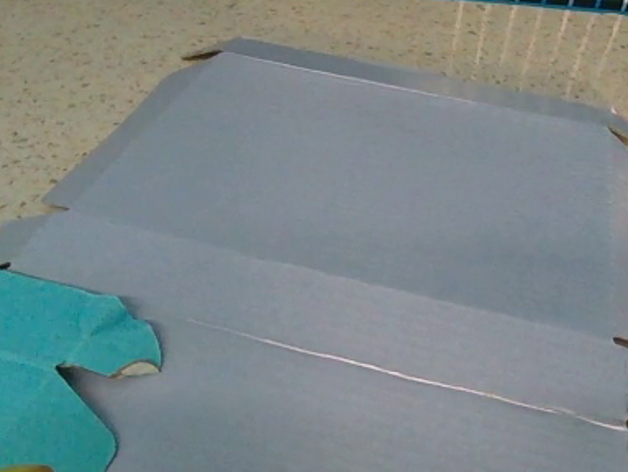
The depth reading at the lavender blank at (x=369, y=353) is 21 cm.
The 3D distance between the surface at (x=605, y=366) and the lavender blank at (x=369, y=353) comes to 8 cm.
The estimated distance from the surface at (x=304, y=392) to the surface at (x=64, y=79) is 22 cm.
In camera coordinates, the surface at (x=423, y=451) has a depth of 18 cm.
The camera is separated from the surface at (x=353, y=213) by 26 cm.
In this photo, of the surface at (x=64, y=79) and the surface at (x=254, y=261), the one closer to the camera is the surface at (x=254, y=261).
